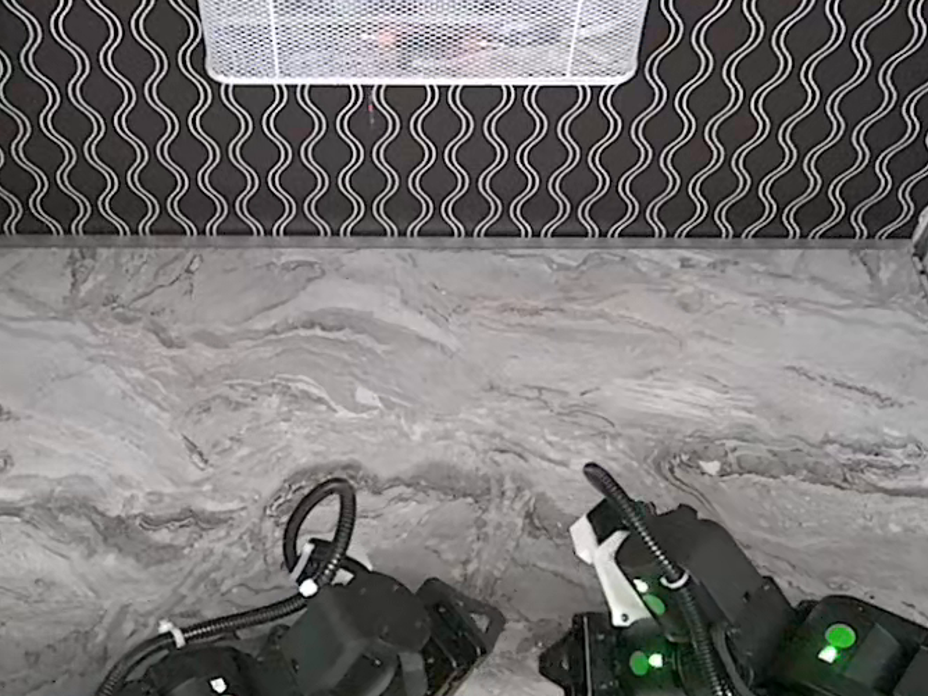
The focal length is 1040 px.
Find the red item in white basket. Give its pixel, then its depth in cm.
(388, 38), 97.3 cm
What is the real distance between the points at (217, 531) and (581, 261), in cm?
52.3
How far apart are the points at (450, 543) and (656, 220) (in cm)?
50.8
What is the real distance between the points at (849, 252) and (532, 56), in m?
0.537
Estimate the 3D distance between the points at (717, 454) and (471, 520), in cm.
26.1
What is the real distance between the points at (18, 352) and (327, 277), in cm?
35.1
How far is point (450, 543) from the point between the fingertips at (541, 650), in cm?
20.2
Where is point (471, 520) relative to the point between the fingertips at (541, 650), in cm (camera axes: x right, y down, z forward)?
-3.6, -6.6, 20.7
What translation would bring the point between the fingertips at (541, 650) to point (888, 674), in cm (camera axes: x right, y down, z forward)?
14.4, -5.9, -24.8
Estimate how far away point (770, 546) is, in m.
0.978
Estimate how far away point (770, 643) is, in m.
0.601
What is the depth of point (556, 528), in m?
0.990
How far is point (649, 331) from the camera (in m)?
1.147
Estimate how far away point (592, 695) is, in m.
0.680
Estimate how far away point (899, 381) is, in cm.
109.8
